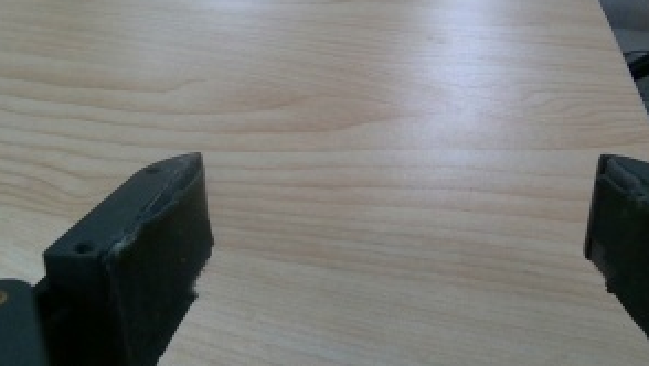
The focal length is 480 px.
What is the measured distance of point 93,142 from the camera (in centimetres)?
19.2

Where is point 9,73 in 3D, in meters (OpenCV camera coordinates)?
(-0.145, -0.051, 0.229)

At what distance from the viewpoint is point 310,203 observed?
166 millimetres

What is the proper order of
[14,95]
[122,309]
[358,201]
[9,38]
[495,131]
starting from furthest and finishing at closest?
[9,38] → [14,95] → [495,131] → [358,201] → [122,309]

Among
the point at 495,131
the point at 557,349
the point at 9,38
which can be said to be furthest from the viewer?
the point at 9,38

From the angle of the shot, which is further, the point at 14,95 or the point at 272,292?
the point at 14,95

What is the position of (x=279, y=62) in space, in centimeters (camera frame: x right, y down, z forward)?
(-2.1, -5.8, 23.0)

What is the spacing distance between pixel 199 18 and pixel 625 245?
0.244 m

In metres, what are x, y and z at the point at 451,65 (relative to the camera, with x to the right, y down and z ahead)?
(0.062, -0.057, 0.226)

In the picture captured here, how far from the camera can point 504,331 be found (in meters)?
0.131

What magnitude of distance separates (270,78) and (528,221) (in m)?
0.128

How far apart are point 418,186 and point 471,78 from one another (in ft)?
0.253

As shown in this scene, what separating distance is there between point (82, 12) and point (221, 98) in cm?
12.6

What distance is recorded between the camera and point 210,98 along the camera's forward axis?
0.692ft

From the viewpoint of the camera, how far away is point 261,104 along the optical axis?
8.13 inches

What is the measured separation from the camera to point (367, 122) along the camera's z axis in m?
0.196

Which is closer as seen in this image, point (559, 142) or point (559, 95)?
point (559, 142)

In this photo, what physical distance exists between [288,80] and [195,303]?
0.115m

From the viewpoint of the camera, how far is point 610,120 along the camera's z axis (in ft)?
0.633

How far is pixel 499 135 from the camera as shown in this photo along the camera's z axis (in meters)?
0.188

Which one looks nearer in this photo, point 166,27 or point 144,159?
point 144,159

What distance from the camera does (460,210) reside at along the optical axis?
161mm

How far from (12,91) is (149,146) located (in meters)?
0.081
